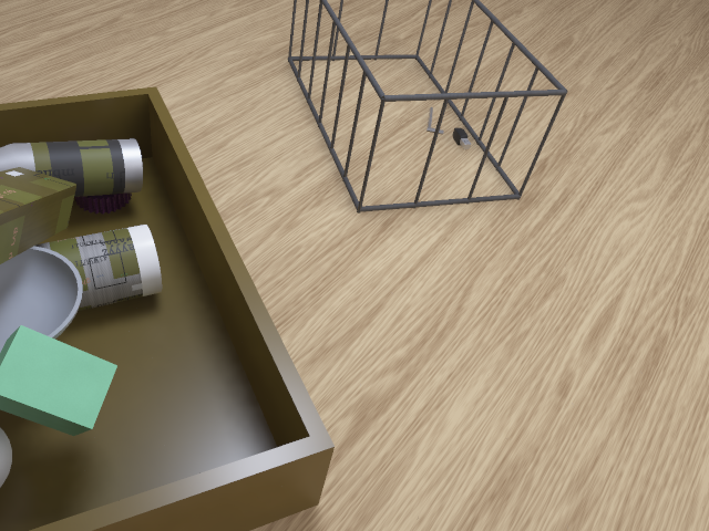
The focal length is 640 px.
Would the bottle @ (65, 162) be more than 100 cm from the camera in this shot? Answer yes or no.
no

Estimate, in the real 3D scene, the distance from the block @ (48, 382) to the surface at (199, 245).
20 cm

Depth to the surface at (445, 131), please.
76 cm

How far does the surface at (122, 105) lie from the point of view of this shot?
58 cm

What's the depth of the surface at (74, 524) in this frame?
31 cm

